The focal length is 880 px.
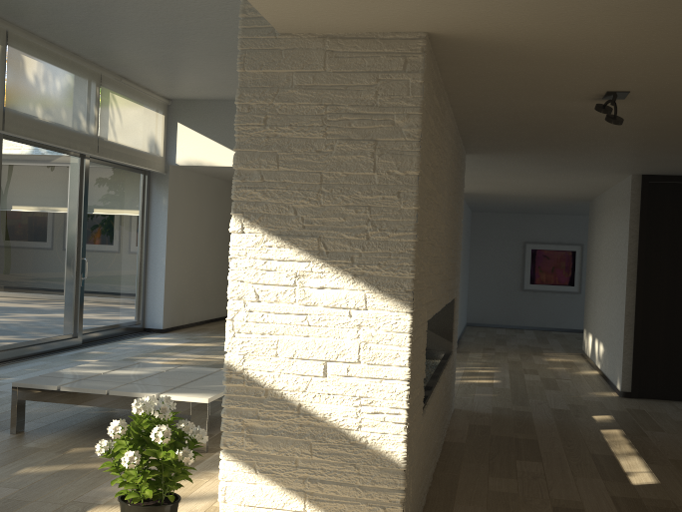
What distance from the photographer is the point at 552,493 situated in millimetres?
4479

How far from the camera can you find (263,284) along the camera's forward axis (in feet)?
10.7

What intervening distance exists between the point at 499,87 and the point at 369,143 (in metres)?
1.19

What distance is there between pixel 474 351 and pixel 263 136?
8220 mm

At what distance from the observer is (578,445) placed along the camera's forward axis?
569 centimetres

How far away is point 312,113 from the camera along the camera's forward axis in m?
3.23

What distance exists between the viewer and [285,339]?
325 cm

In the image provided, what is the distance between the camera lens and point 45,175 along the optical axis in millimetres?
8727

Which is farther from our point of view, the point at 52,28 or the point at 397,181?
the point at 52,28

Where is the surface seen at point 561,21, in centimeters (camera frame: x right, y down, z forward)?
(73, -77, 297)

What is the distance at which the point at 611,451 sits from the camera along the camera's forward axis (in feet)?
18.3

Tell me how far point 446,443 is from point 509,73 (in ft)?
8.53

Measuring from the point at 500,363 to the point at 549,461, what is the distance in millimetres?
4784

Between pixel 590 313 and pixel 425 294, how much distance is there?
24.9ft

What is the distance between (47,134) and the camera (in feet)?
27.6

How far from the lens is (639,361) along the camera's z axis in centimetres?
781

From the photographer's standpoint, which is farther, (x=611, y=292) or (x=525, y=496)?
(x=611, y=292)

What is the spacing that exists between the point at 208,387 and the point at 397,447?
7.76 ft

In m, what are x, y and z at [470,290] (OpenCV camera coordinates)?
(2.20, 0.60, 15.24)

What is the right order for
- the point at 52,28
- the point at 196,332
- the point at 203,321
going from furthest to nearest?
the point at 203,321
the point at 196,332
the point at 52,28

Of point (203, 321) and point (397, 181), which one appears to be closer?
point (397, 181)

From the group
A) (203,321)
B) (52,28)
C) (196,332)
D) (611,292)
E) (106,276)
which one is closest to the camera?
(52,28)

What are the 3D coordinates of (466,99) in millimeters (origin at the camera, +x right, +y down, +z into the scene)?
(625, -784, 4471)
